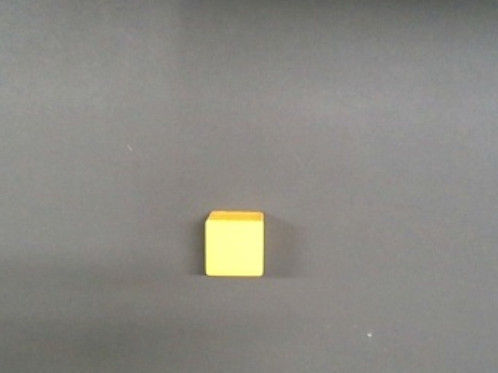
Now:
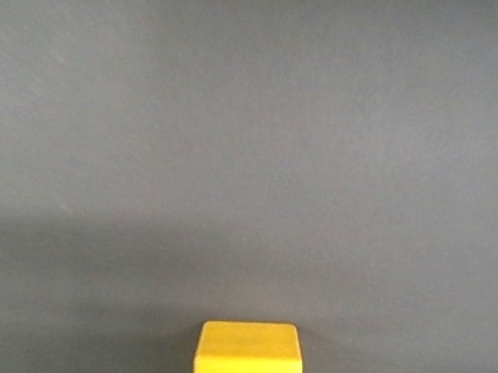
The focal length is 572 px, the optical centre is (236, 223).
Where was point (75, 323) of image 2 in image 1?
[136, 216]
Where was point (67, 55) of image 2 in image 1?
[130, 63]
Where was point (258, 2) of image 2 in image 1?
[234, 31]
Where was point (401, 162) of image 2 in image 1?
[317, 118]
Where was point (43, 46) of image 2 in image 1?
[117, 59]
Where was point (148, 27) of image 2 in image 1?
[174, 46]
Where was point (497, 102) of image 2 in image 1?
[370, 82]
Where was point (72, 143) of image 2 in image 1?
[133, 112]
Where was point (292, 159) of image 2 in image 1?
[256, 118]
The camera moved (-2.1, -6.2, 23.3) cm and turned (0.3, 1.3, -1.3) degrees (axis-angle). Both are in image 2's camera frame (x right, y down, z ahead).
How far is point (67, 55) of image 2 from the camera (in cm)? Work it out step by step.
In image 1: (130, 63)
Lens distortion: small
Corrected for the turn = (130, 63) rotated by (-0.3, -1.3, 1.3) degrees = (120, 63)
Disparity in x = 120 - 67 = 53 px
Pixels from centre = 120 - 236 = -116 px
Depth = (focal length · move right - pixels from centre · move ahead) / disparity = (572 · (-2.1) - (-116) · 23.3) / 53 = (-1201.2 - (-2702.8)) / 53 = 1501.6 / 53 = 28.3 cm
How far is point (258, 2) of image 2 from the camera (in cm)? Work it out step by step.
In image 1: (234, 31)
Lens distortion: small
Corrected for the turn = (234, 31) rotated by (-0.3, -1.3, 1.3) degrees = (225, 34)
Disparity in x = 225 - 258 = -33 px
Pixels from centre = 225 - 236 = -11 px
Depth = (focal length · move right - pixels from centre · move ahead) / disparity = (572 · (-2.1) - (-11) · 23.3) / (-33) = (-1201.2 - (-256.3)) / (-33) = -944.9 / (-33) = 28.6 cm
